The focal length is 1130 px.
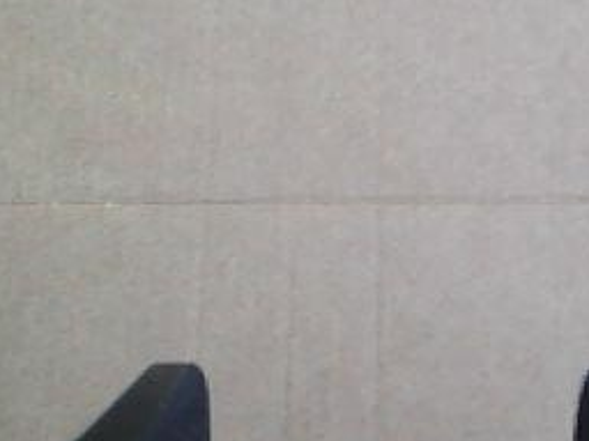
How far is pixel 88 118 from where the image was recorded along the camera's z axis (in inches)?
8.15

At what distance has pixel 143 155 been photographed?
20.4 centimetres

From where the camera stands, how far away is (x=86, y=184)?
205 millimetres

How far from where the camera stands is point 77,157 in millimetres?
206

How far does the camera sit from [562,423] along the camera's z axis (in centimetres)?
19.1

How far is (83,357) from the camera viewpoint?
0.199 metres

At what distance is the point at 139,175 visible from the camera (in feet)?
0.668
